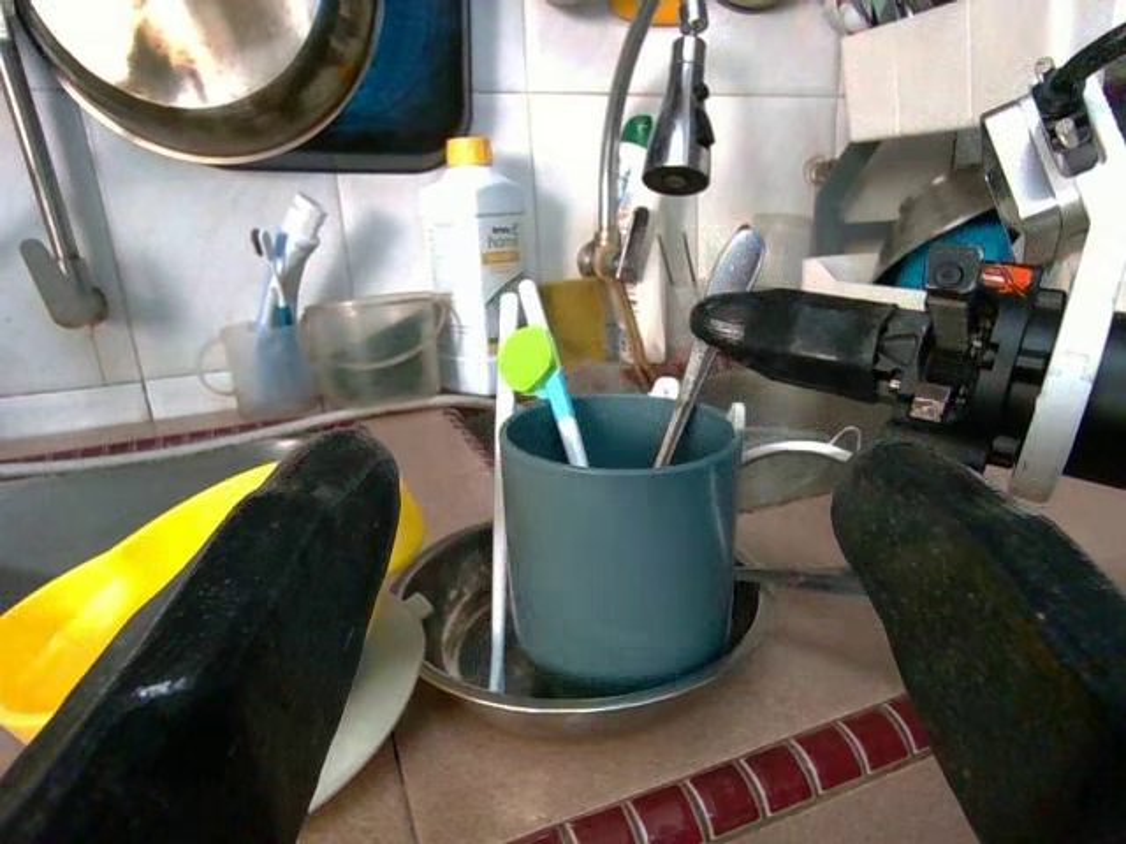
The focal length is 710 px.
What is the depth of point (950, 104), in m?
0.590
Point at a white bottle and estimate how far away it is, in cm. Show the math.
Pixel: (475, 224)
Edge pixels: (431, 270), (524, 261)
Size in the image = √((524 − 431)² + (270 − 261)²) = 93 px
True size ≈ 8.4 cm
Depth = focal length × true size / size in the image = 710 × 8.4 / 93 = 64.1 cm
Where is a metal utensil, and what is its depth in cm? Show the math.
Pixel: (204, 80)
Edge pixels: (64, 82), (359, 82)
Size in the image = 359 − 64 = 295 px
True size ≈ 22.0 cm
Depth = focal length × true size / size in the image = 710 × 22.0 / 295 = 52.9 cm
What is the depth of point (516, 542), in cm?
23.2
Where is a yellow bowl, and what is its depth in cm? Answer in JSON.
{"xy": [60, 628], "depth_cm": 23.7}
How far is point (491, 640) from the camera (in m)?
0.263
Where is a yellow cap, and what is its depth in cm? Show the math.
Pixel: (470, 150)
Edge pixels: (447, 152), (491, 149)
Size in the image = √((491 − 447)² + (152 − 149)²) = 44 px
True size ≈ 3.8 cm
Depth = focal length × true size / size in the image = 710 × 3.8 / 44 = 61.3 cm
